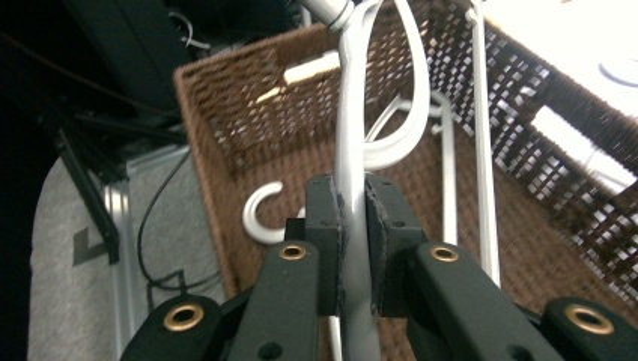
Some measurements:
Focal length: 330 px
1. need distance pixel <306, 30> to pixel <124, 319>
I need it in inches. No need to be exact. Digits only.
40
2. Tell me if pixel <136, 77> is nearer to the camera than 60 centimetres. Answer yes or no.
No.
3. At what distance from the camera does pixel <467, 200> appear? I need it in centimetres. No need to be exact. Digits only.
31
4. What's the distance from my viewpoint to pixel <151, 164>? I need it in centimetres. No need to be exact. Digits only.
126
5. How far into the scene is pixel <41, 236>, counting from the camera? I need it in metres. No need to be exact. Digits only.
1.08
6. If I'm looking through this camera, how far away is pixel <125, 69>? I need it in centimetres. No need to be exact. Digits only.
105
